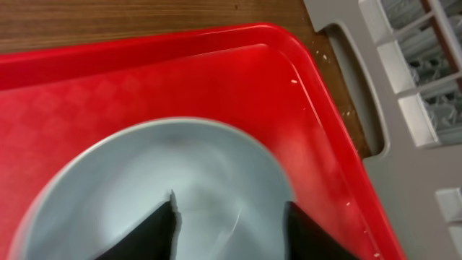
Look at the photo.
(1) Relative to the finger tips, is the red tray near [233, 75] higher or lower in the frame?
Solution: higher
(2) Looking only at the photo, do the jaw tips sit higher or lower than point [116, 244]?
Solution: higher
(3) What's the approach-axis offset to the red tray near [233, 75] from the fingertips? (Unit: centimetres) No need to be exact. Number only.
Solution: 14
